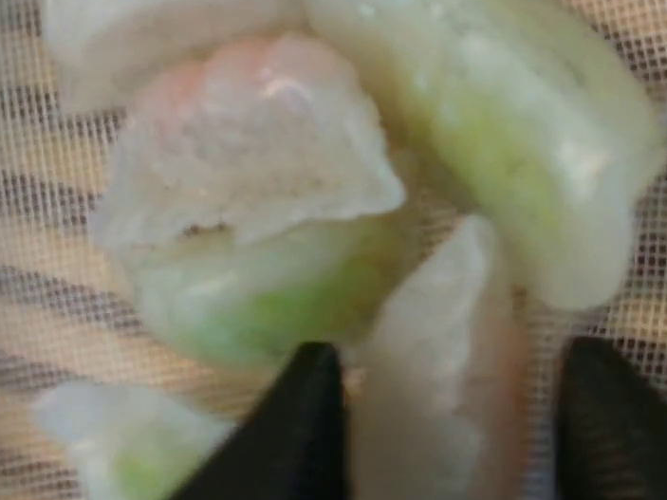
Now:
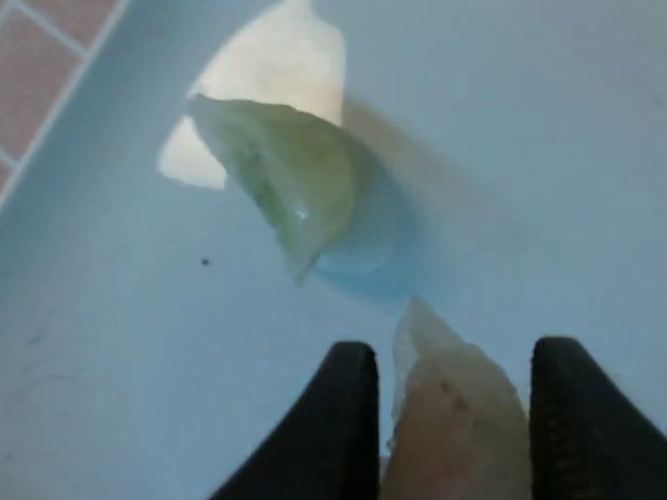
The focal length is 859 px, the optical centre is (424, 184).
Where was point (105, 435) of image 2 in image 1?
out of view
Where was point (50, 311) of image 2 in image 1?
out of view
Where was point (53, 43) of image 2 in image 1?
out of view
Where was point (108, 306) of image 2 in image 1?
out of view
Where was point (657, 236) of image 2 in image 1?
out of view
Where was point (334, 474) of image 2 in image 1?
on the gripper
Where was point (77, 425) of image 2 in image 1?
out of view
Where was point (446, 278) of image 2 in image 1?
out of view
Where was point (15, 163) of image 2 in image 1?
out of view
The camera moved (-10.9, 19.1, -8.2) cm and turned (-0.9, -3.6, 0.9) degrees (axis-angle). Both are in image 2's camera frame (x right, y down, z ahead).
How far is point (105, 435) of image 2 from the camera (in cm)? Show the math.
Match in image 1: out of view, so can't triangulate
Estimated depth: about 25.0 cm
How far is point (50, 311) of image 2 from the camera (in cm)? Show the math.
Match in image 1: out of view, so can't triangulate
Estimated depth: about 25.5 cm
